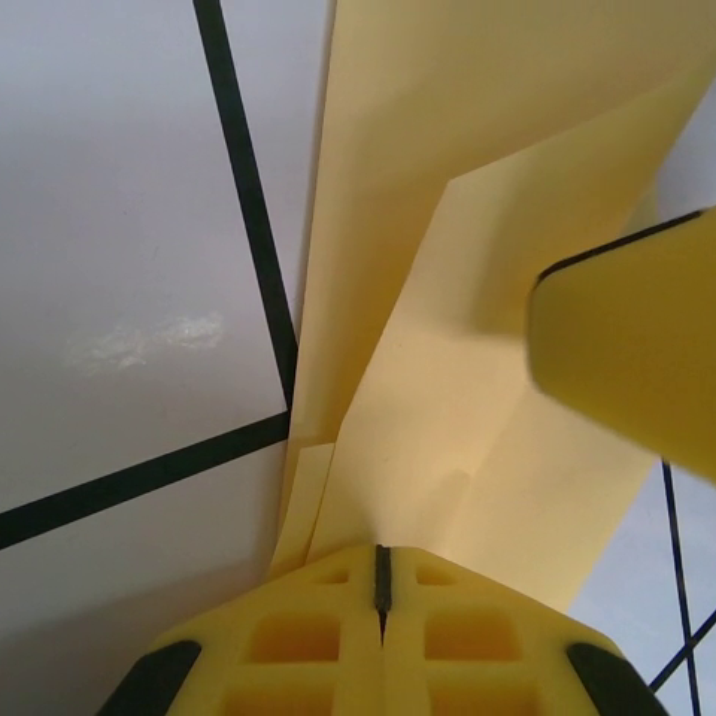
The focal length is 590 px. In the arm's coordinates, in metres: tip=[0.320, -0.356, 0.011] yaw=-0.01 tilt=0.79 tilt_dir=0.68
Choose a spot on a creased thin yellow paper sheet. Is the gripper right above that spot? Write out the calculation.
Creased thin yellow paper sheet: pixel (498, 134)
Going straight down, the gripper lands at: (370, 570)
Error right in the picture ~ 0.028 m
Error up in the picture ~ 0.078 m
Picture right, in the arm's axes = (cos(yaw), sin(yaw)) = (cos(-0.01), sin(-0.01)) = (1.000, -0.010)
Picture up, in the arm's axes = (-sin(yaw), cos(yaw)) = (0.010, 1.000)
Move = error right * picture right + error up * picture up = 0.028 * (1.000, -0.010) + 0.078 * (0.010, 1.000) = (0.029, 0.078) m
New position = tip + move = (0.320, -0.356) + (0.029, 0.078) = (0.349, -0.278) m
Distance to move = sqrt(0.029**2 + 0.078**2) = 0.083 m
Lined up (within 0.02 m)? 0.083 >= 0.02, so no
